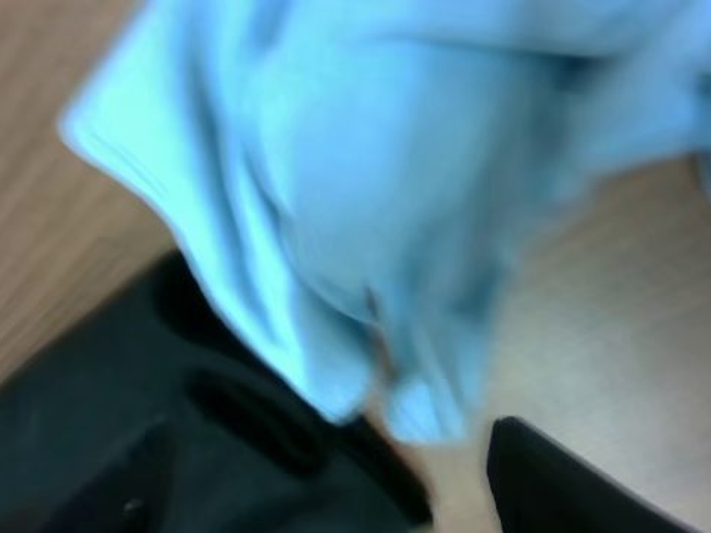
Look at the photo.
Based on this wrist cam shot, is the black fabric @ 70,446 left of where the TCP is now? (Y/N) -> Y.
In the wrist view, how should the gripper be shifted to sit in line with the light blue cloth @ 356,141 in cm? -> right: 0.7, up: 4.5
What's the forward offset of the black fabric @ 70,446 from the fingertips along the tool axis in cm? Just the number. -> 9.9
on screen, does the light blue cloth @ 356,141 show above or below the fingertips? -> Above.
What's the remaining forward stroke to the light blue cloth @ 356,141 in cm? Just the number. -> 7.3
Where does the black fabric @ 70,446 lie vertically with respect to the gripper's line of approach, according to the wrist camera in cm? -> down: 10.3
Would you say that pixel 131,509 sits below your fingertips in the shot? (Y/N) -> Y.
